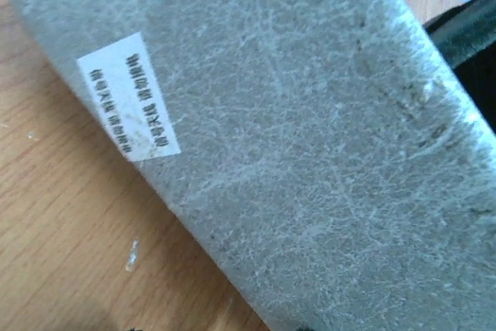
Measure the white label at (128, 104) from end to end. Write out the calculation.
True span ≈ 2.7 cm
Endpoints: (108, 45), (147, 159)
Apparent span = √((147 − 108)² + (159 − 45)²) = 120 px
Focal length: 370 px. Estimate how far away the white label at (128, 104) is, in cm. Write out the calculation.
Depth = focal length × true span / apparent span = 370 × 2.7 / 120 = 8.3 cm
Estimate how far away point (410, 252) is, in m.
0.074
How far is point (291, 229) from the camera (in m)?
0.085
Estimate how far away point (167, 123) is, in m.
0.085
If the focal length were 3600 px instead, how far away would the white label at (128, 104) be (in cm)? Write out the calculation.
Depth = focal length × true span / apparent span = 3600 × 2.7 / 120 = 81.0 cm
